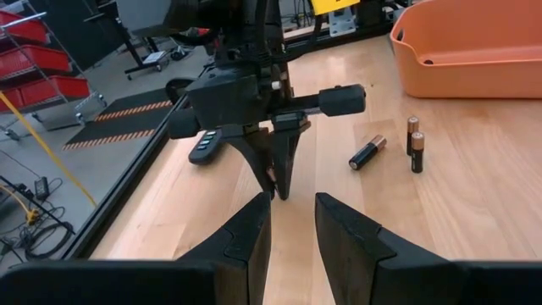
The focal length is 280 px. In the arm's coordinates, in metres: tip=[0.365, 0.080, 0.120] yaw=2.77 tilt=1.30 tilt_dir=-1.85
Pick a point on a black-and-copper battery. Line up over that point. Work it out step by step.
Black-and-copper battery: at (375, 145)
Where the gripper would land: below the image
Error right in the image ≈ 0.066 m
Error up in the image ≈ 0.163 m
Image right, in the arm's axes = (cos(yaw), sin(yaw)) = (cos(2.77), sin(2.77)) = (-0.932, 0.363)
Image up, in the arm's axes = (-sin(yaw), cos(yaw)) = (-0.363, -0.932)
Move = error right × image right + error up × image up = 0.066 × (-0.932, 0.363) + 0.163 × (-0.363, -0.932) = (-0.121, -0.128) m
Goal = tip + move = (0.365, 0.080) + (-0.121, -0.128) = (0.244, -0.048) m
Distance to move = √((-0.121)² + (-0.128)²) = 0.176 m
Lined up before moving (within 0.02 m)? 0.176 ≥ 0.02, so no
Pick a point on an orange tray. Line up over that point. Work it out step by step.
Orange tray: at (475, 36)
Where the gripper would land: below the image
Error right in the image ≈ 0.245 m
Error up in the image ≈ 0.313 m
Image right, in the arm's axes = (cos(yaw), sin(yaw)) = (cos(2.77), sin(2.77)) = (-0.932, 0.363)
Image up, in the arm's axes = (-sin(yaw), cos(yaw)) = (-0.363, -0.932)
Move = error right × image right + error up × image up = 0.245 × (-0.932, 0.363) + 0.313 × (-0.363, -0.932) = (-0.342, -0.203) m
Goal = tip + move = (0.365, 0.080) + (-0.342, -0.203) = (0.023, -0.123) m
Distance to move = √((-0.342)² + (-0.203)²) = 0.398 m
Lined up before moving (within 0.02 m)? 0.398 ≥ 0.02, so no
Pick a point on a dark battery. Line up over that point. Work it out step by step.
Dark battery: at (412, 123)
Where the gripper would land: below the image
Error right in the image ≈ 0.097 m
Error up in the image ≈ 0.141 m
Image right, in the arm's axes = (cos(yaw), sin(yaw)) = (cos(2.77), sin(2.77)) = (-0.932, 0.363)
Image up, in the arm's axes = (-sin(yaw), cos(yaw)) = (-0.363, -0.932)
Move = error right × image right + error up × image up = 0.097 × (-0.932, 0.363) + 0.141 × (-0.363, -0.932) = (-0.142, -0.096) m
Goal = tip + move = (0.365, 0.080) + (-0.142, -0.096) = (0.223, -0.016) m
Distance to move = √((-0.142)² + (-0.096)²) = 0.171 m
Lined up before moving (within 0.02 m)? 0.171 ≥ 0.02, so no
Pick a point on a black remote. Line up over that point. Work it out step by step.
Black remote: at (209, 145)
Where the gripper would land: below the image
Error right in the image ≈ -0.134 m
Error up in the image ≈ 0.230 m
Image right, in the arm's axes = (cos(yaw), sin(yaw)) = (cos(2.77), sin(2.77)) = (-0.932, 0.363)
Image up, in the arm's axes = (-sin(yaw), cos(yaw)) = (-0.363, -0.932)
Move = error right × image right + error up × image up = -0.134 × (-0.932, 0.363) + 0.230 × (-0.363, -0.932) = (0.041, -0.263) m
Goal = tip + move = (0.365, 0.080) + (0.041, -0.263) = (0.406, -0.183) m
Distance to move = √(0.041² + (-0.263)²) = 0.266 m
Lined up before moving (within 0.02 m)? 0.266 ≥ 0.02, so no
